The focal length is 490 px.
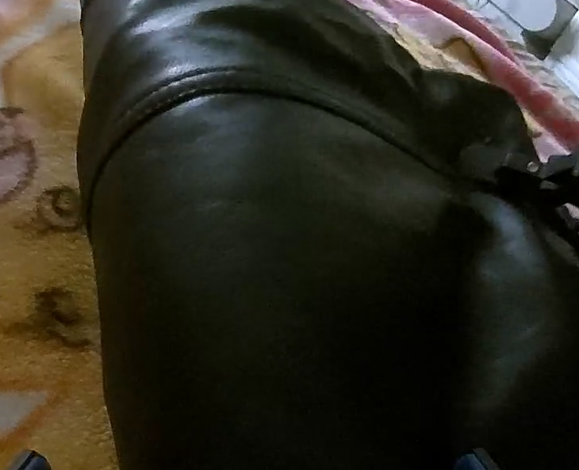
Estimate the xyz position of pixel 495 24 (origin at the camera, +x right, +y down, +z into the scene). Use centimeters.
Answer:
(37.6, -39.8, 78.5)

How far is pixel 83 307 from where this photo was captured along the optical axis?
16.4 cm

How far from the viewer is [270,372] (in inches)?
3.86

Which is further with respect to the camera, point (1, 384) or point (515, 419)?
point (1, 384)

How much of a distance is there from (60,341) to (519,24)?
1666 millimetres

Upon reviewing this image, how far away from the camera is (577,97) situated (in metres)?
0.698

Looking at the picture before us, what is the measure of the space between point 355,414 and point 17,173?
0.582 ft

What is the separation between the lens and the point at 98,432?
0.447 ft

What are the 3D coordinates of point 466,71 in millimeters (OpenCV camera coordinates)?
(187, -178, 476)

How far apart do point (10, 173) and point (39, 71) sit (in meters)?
0.090

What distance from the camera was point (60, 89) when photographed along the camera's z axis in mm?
242

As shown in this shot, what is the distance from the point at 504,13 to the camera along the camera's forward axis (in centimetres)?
142.5

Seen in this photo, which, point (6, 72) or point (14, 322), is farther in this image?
point (6, 72)

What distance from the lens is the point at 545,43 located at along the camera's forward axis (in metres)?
1.369

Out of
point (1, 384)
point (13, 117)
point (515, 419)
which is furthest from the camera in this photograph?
point (13, 117)

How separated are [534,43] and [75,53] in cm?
154.8

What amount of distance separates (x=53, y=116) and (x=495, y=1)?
1659 mm

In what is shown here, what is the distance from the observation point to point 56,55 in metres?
0.262

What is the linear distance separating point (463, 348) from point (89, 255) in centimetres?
13.8

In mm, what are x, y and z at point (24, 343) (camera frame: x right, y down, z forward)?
(-90, 34, 146)

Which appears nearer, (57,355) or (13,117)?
(57,355)

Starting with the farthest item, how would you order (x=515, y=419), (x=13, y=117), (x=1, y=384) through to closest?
(x=13, y=117), (x=1, y=384), (x=515, y=419)

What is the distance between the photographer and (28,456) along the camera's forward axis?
90 millimetres
